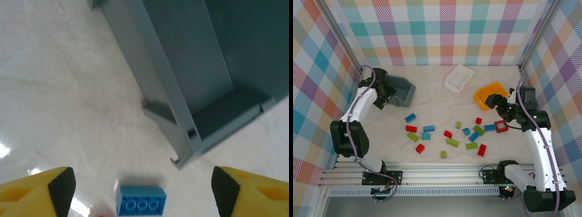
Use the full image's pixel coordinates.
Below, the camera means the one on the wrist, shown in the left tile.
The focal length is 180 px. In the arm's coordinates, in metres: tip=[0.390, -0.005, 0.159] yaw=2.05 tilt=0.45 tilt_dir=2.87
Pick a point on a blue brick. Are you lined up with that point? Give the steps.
Blue brick: at (141, 201)
Where the gripper would land: (107, 122)
Error right in the picture ≈ 0.037 m
Error up in the picture ≈ -0.104 m
Picture right, in the arm's axes = (cos(yaw), sin(yaw)) = (cos(2.05), sin(2.05)) = (-0.461, 0.887)
Picture up, in the arm's axes = (-sin(yaw), cos(yaw)) = (-0.887, -0.461)
Move = error right × picture right + error up × picture up = 0.037 × (-0.461, 0.887) + (-0.104) × (-0.887, -0.461) = (0.075, 0.081) m
Target = tip + move = (0.390, -0.005) + (0.075, 0.081) = (0.465, 0.076) m
Distance to move = √(0.075² + 0.081²) = 0.110 m
Lined up (within 0.02 m)? 0.110 ≥ 0.02, so no
